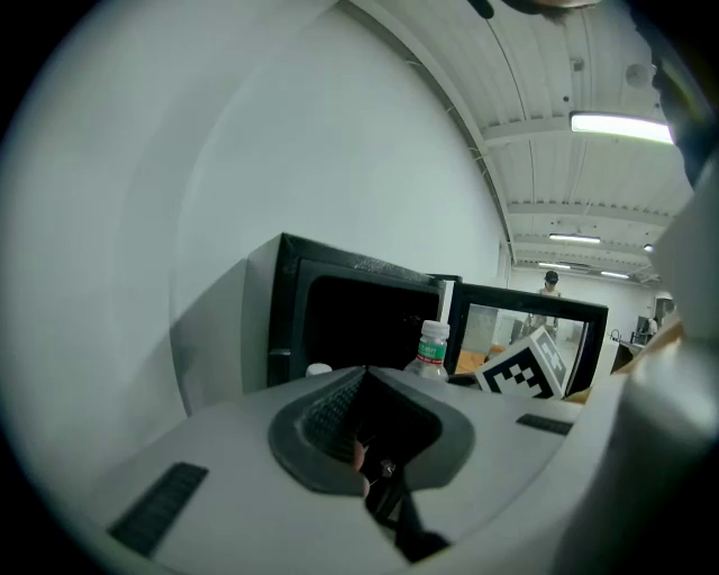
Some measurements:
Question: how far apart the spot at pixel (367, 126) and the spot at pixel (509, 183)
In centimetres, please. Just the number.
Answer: 271.7

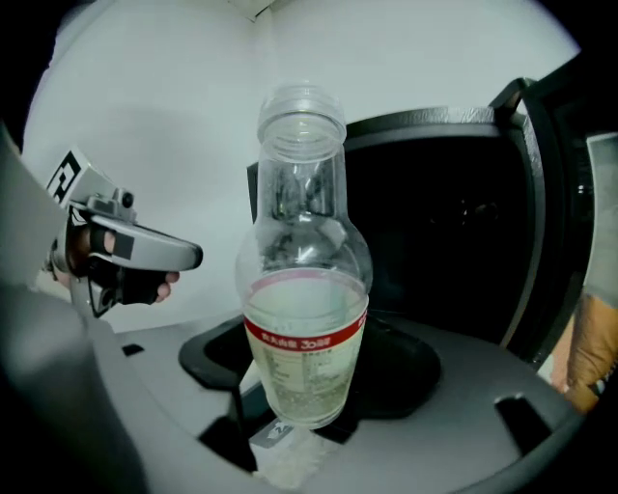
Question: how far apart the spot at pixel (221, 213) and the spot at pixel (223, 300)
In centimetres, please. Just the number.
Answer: 33.4

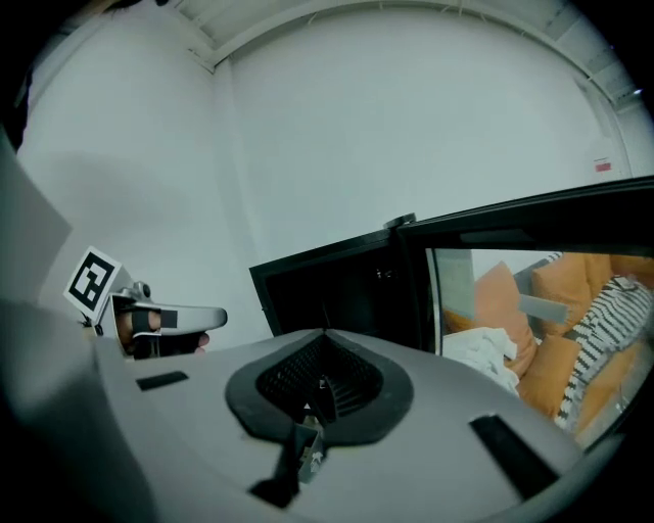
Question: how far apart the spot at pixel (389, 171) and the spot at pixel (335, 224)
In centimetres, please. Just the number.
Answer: 32.0

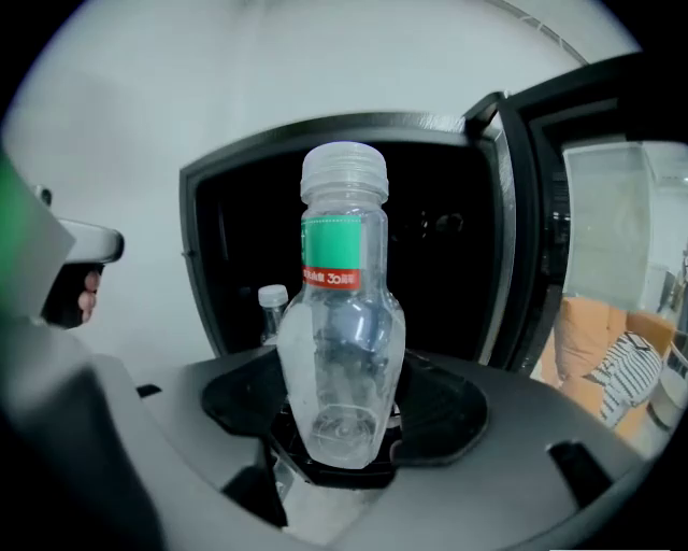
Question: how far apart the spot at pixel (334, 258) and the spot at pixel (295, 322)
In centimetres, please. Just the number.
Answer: 3.3

